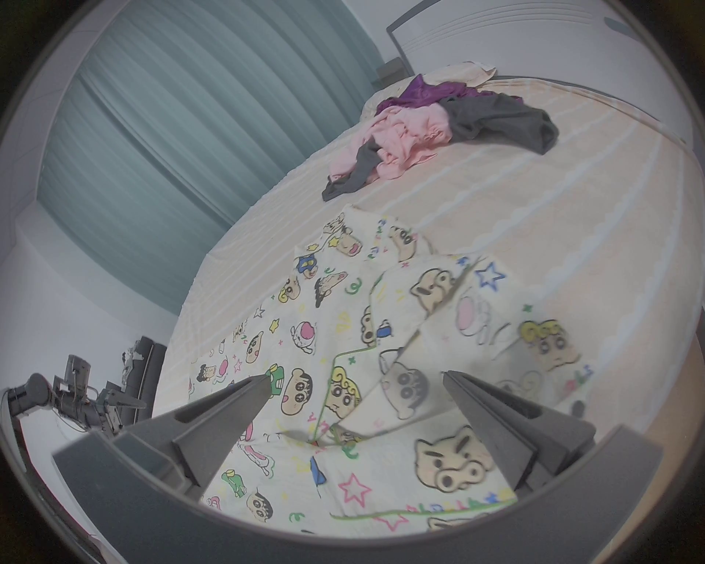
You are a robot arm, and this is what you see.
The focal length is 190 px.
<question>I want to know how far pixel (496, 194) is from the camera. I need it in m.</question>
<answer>About 0.192 m.</answer>
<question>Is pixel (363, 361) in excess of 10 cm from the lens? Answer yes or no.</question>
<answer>Yes.</answer>
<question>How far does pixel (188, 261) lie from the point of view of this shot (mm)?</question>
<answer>About 1494 mm.</answer>
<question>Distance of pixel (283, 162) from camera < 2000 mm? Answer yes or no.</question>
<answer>Yes.</answer>
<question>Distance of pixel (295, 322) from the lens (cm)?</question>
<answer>About 26.5 cm.</answer>
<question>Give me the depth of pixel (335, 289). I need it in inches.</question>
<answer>About 9.3 in.</answer>
